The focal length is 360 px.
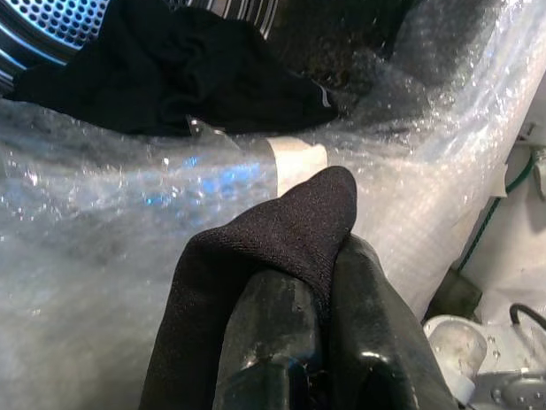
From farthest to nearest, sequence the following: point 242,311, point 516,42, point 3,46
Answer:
point 3,46, point 516,42, point 242,311

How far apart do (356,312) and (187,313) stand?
0.140 ft

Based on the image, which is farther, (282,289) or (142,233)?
(142,233)

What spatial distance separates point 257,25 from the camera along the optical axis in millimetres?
723

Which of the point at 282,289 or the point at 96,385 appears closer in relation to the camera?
the point at 282,289

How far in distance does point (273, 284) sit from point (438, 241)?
0.291 metres

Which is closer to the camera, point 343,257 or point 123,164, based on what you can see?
point 343,257

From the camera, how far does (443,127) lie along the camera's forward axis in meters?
0.278

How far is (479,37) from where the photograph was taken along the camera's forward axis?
0.892 feet

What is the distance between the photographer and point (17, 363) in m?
0.151

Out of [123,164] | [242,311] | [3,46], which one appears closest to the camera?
[242,311]

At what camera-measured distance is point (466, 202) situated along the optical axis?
0.309m

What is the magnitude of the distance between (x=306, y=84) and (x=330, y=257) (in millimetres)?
301

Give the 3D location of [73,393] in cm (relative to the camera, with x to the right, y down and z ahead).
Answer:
(-9.4, 8.9, 16.9)

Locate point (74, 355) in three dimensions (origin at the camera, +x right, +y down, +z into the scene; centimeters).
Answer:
(-9.1, 6.9, 16.4)

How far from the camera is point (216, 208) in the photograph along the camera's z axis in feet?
0.581

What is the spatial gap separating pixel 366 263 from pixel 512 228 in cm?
53.8

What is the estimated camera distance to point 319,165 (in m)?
0.211

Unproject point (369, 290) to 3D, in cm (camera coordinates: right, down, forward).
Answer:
(1.7, 1.5, 6.4)

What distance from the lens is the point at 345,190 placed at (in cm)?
10.0

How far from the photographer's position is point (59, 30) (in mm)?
551

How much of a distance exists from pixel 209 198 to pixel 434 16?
0.260 meters

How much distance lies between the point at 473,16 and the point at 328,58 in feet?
1.004
